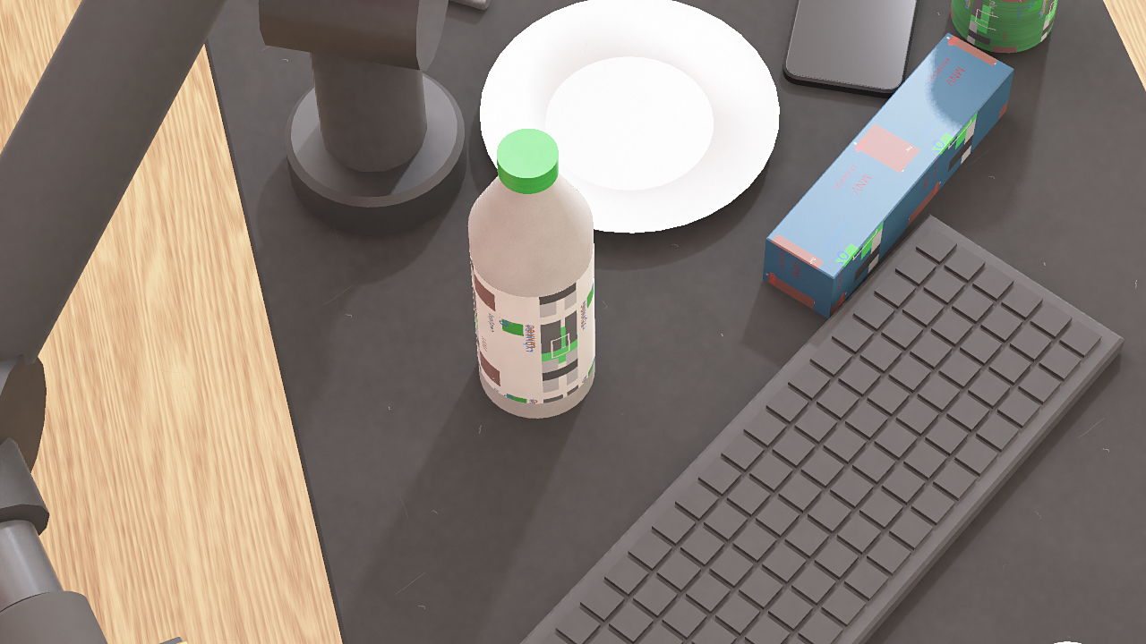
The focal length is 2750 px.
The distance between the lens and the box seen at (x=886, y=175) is 1.5 m.
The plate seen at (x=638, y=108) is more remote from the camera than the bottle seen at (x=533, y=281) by 0.2 m.
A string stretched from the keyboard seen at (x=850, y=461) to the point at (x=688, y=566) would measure 0.1 m.
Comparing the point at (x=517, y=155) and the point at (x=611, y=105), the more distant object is the point at (x=611, y=105).
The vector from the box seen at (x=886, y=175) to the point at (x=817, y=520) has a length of 0.2 m.
